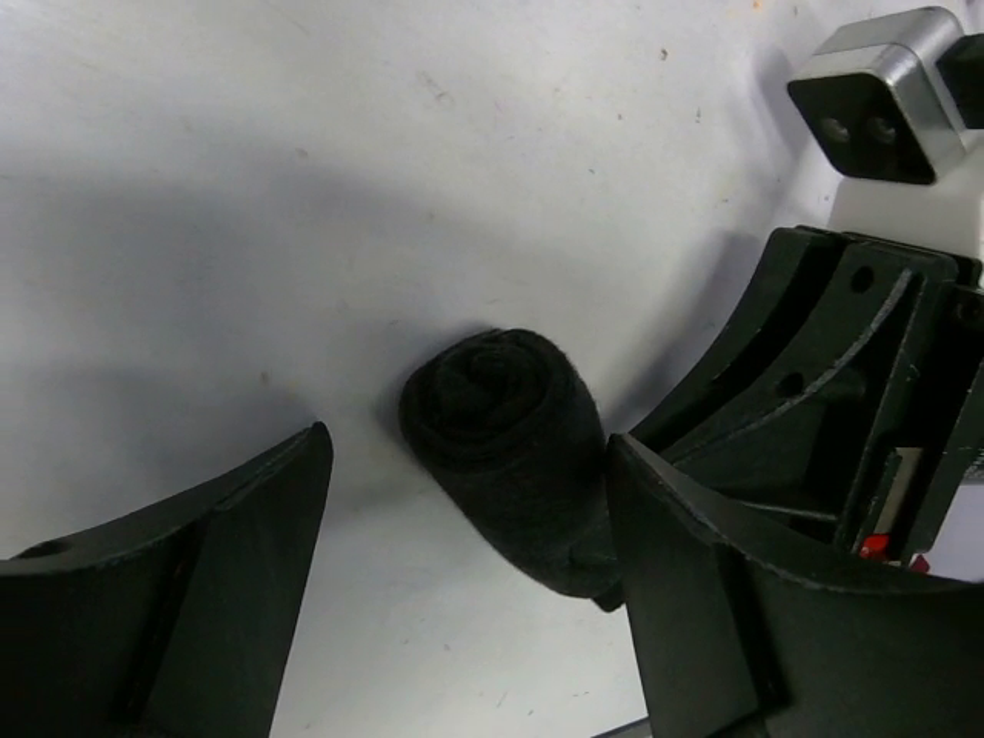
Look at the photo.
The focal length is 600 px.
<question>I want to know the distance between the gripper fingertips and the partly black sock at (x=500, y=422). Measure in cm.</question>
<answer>1.1 cm</answer>
